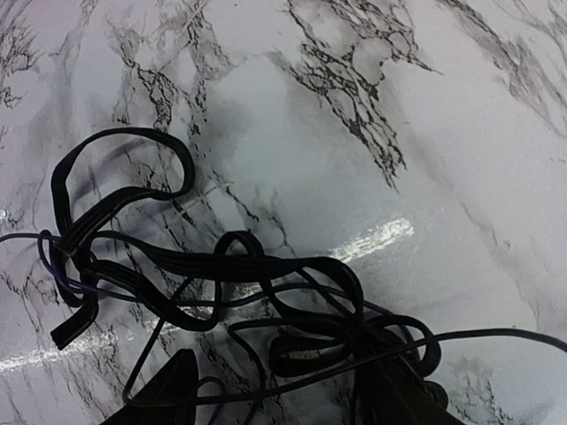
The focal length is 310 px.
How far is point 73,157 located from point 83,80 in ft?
0.148

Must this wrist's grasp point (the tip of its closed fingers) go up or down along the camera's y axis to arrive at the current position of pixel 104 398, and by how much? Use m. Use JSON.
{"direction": "down", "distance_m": 0.030}

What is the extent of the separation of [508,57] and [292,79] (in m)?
0.112

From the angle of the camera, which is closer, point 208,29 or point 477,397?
point 477,397

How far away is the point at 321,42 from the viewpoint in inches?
4.59

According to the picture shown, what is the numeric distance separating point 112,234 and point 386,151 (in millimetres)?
110

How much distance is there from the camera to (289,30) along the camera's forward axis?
119 mm

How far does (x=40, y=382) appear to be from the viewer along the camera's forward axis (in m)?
0.103

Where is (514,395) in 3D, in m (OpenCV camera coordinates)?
(0.102, 0.079, 0.086)

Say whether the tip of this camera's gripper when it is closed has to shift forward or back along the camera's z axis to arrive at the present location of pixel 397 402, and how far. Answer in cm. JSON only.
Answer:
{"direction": "back", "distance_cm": 2.6}

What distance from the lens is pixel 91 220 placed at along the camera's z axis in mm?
99

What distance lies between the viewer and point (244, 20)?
0.122 metres

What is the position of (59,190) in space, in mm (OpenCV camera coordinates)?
(-92, -8, 108)

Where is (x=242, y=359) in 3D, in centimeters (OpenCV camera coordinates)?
(-1.2, 5.3, 9.9)

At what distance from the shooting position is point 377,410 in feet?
0.265

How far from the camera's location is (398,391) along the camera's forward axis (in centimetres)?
6.8

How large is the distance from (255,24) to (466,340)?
159 mm

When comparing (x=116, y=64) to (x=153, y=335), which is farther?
(x=116, y=64)

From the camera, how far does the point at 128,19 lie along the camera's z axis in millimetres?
130

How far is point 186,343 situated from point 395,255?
0.082m

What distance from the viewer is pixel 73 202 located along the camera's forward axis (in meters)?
0.115

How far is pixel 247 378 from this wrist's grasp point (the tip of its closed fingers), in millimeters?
15

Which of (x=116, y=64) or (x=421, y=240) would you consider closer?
(x=421, y=240)

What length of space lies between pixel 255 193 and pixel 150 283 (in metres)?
0.049

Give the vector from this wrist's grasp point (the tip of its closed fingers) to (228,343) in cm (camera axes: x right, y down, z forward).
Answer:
(-1.8, -0.5, 0.7)
